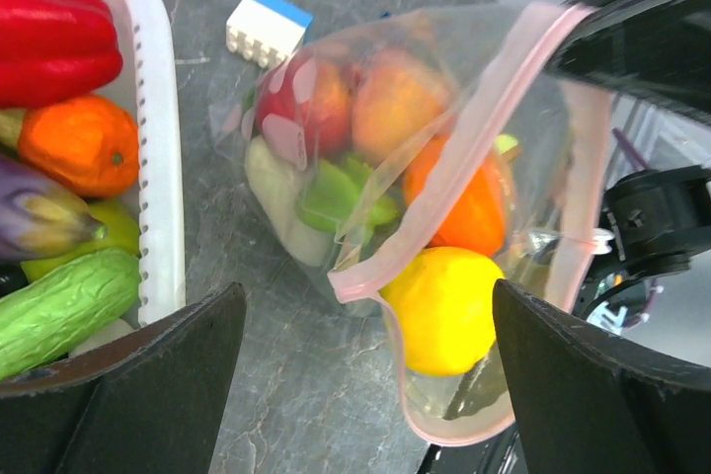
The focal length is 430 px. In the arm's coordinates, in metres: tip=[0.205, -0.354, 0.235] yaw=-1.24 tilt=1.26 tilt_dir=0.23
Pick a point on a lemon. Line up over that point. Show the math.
Lemon: pixel (437, 295)
Where the gripper would land: (363, 294)
Offset right in the picture ≈ 0.049 m
Offset up in the picture ≈ 0.012 m
Picture right, in the arm's axes = (cos(yaw), sin(yaw)) = (cos(-1.24), sin(-1.24)) = (0.325, -0.946)
Picture up, in the arm's axes = (-sin(yaw), cos(yaw)) = (0.946, 0.325)
Move = offset right × picture right + offset up × picture up = 0.049 × (0.325, -0.946) + 0.012 × (0.946, 0.325) = (0.027, -0.042) m
Goal = tip + move = (0.205, -0.354) + (0.027, -0.042) = (0.232, -0.396) m
Length of the move = √(0.027² + (-0.042)²) = 0.050 m
Lined up already (within 0.02 m)? 0.050 ≥ 0.02, so no
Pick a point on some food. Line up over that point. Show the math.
Food: pixel (36, 323)
Where the gripper would land: (363, 294)
Offset right in the picture ≈ -0.144 m
Offset up in the picture ≈ 0.002 m
Picture right, in the arm's axes = (cos(yaw), sin(yaw)) = (cos(-1.24), sin(-1.24)) = (0.325, -0.946)
Picture up, in the arm's axes = (-sin(yaw), cos(yaw)) = (0.946, 0.325)
Move = offset right × picture right + offset up × picture up = -0.144 × (0.325, -0.946) + 0.002 × (0.946, 0.325) = (-0.045, 0.137) m
Goal = tip + move = (0.205, -0.354) + (-0.045, 0.137) = (0.160, -0.217) m
Length of the move = √((-0.045)² + 0.137²) = 0.144 m
Lined up already (within 0.02 m)? 0.144 ≥ 0.02, so no
